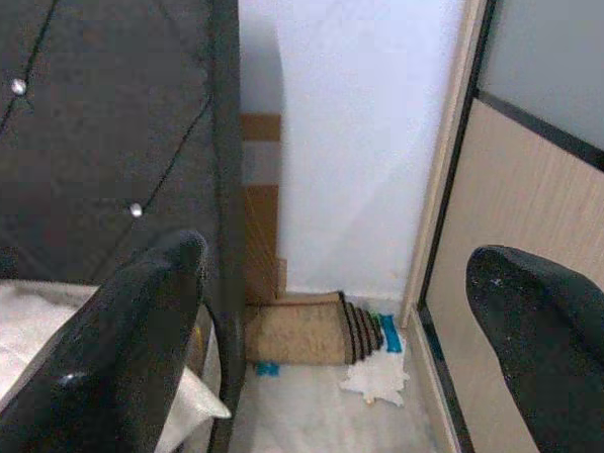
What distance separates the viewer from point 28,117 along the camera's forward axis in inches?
23.54

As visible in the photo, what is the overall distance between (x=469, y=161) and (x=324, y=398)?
649 millimetres

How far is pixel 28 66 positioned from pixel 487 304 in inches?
26.32

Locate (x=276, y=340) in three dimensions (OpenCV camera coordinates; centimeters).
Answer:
(-6.6, 29.4, 106.8)

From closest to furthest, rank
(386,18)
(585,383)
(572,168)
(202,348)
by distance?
(585,383) < (572,168) < (202,348) < (386,18)

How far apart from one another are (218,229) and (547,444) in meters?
0.63

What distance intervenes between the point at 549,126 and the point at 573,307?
64.6cm

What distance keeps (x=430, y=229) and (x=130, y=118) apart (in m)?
0.76

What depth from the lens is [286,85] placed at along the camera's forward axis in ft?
3.21

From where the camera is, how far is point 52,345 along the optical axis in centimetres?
6.2

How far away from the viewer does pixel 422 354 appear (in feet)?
3.43

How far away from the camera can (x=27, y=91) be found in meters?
0.58

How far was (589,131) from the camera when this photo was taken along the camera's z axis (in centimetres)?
52.3

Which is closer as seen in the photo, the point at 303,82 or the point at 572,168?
the point at 572,168

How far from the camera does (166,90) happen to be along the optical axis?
57.1 cm

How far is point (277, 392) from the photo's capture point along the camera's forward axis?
1.01 m

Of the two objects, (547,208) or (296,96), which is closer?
(547,208)

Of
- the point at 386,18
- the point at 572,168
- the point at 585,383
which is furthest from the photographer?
the point at 386,18

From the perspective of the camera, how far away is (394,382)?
103.7cm

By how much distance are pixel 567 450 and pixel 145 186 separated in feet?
2.11

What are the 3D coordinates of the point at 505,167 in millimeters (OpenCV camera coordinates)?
(361, -105, 726)

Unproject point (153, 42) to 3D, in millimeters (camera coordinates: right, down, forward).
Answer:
(-194, -240, 546)

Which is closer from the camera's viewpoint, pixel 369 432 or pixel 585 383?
pixel 585 383
